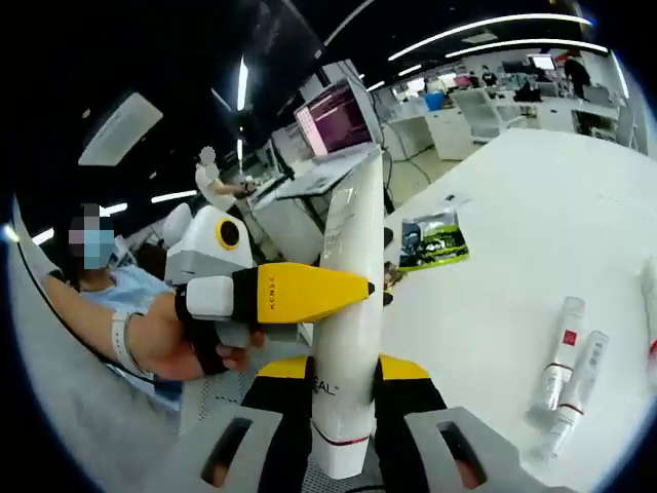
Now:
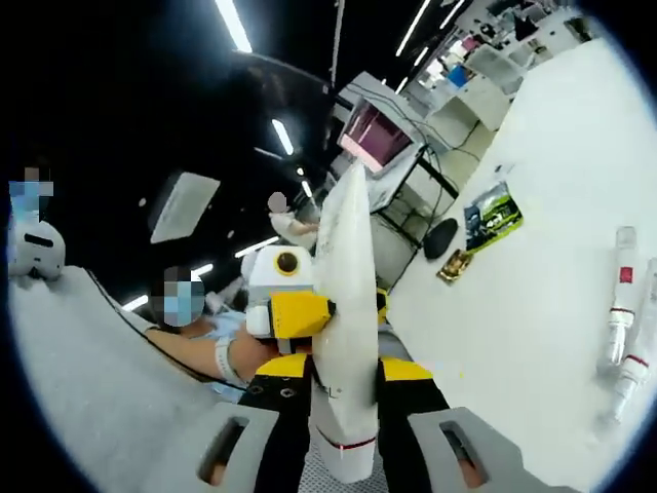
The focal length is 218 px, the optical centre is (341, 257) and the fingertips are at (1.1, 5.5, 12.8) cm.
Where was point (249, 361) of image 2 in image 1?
[152, 346]
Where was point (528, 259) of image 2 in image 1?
[467, 295]
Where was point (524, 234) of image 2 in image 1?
[465, 269]
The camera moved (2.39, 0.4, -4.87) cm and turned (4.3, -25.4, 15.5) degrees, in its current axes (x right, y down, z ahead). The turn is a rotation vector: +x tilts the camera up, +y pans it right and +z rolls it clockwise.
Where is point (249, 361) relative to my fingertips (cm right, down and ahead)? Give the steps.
Same point in image 1: (152, 346)
Lens distortion: too large to triangulate
Estimated depth ≈ 20.8 cm
Right of the camera ≈ -10.2 cm
Down from the camera ≈ 11.5 cm
From the fingertips = (right, down, depth) - fingertips = (-10.2, 11.5, 20.8) - (1.1, 5.5, 12.8) = (-11.3, 6.0, 8.0) cm
Would the fingertips close on that exact spot? no
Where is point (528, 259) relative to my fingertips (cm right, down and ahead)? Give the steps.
Same point in image 1: (467, 295)
Lens distortion: too large to triangulate
Estimated depth ≈ 19.3 cm
Right of the camera ≈ 22.6 cm
Down from the camera ≈ 0.2 cm
From the fingertips = (right, down, depth) - fingertips = (22.6, 0.2, 19.3) - (1.1, 5.5, 12.8) = (21.5, -5.3, 6.5) cm
Would the fingertips close on that exact spot? no
